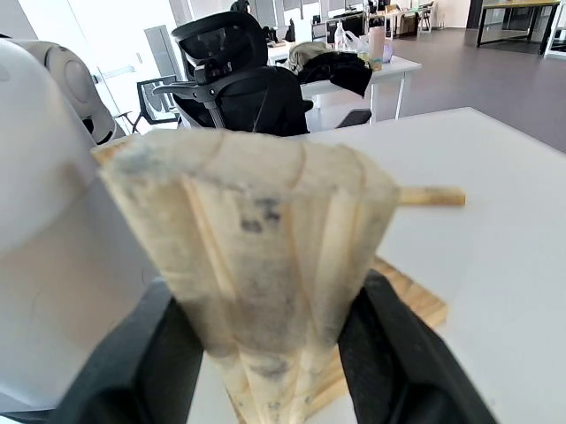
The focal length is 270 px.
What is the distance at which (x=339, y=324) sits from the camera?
0.244ft

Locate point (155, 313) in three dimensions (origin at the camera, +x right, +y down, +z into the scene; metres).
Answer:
(-0.029, 0.018, 0.062)

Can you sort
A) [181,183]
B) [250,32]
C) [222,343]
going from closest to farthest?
[181,183], [222,343], [250,32]

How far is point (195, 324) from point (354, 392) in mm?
48

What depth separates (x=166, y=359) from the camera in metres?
0.061

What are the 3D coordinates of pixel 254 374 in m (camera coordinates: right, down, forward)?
(-0.008, 0.047, 0.089)

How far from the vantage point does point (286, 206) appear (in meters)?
0.050

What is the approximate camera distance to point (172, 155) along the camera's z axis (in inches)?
2.06

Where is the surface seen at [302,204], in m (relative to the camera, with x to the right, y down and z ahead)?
(0.005, -0.006, 0.050)

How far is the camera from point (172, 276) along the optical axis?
0.060 meters

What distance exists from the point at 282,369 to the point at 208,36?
1.004 metres

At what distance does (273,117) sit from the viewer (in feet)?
2.780

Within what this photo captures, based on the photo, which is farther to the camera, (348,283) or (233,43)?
(233,43)

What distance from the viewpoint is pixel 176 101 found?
3.070ft

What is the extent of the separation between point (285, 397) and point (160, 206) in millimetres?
89

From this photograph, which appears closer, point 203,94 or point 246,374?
point 246,374

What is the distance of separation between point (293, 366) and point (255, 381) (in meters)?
0.016

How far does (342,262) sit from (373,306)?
15mm

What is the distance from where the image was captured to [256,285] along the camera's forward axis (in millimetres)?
61

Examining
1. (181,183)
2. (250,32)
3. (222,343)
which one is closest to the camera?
(181,183)

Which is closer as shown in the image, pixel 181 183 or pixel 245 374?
pixel 181 183

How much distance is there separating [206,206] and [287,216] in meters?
0.016

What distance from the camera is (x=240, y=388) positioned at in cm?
9.7
